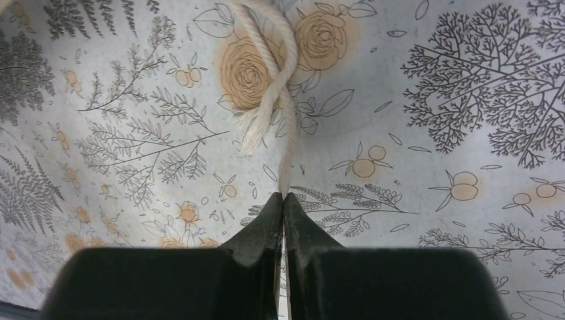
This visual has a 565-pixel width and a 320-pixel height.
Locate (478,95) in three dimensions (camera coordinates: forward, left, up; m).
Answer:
(0.120, -0.081, 0.028)

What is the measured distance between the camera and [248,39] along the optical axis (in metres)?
0.15

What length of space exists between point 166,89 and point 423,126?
0.494 feet

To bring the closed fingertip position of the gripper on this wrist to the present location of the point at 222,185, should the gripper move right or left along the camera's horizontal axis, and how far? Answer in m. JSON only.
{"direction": "left", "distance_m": 0.041}

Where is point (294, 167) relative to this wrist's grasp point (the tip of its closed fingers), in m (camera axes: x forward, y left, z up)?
(0.018, -0.006, 0.016)

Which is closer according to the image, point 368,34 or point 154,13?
point 368,34

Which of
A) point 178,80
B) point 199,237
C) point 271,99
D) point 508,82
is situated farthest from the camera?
point 199,237

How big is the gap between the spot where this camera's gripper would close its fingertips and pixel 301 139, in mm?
34

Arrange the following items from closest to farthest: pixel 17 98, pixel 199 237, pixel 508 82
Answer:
pixel 508 82
pixel 199 237
pixel 17 98

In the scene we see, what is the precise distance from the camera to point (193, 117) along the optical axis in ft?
0.60

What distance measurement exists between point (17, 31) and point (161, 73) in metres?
0.14

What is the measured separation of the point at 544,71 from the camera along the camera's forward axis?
109mm

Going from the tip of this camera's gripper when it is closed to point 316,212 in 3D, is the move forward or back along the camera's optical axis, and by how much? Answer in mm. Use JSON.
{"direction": "forward", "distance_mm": 23}

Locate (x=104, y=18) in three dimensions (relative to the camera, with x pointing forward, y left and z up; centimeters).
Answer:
(18.1, 11.5, 9.2)

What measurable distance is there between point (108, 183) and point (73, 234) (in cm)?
10.9

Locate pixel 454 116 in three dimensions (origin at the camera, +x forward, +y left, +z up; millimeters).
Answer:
(126, -75, 21)

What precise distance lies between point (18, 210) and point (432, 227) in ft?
1.40

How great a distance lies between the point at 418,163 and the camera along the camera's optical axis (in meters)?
0.14

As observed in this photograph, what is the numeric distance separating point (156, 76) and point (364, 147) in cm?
13.6

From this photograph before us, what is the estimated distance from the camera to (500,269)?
0.465ft

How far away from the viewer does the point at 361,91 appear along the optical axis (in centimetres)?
13.8

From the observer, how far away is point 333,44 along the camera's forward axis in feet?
0.44

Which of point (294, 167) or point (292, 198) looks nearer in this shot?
point (292, 198)

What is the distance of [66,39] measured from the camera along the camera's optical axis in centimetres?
20.1

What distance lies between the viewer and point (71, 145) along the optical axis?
245 mm

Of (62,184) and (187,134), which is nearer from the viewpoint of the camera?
(187,134)

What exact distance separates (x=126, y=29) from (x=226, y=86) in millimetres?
78
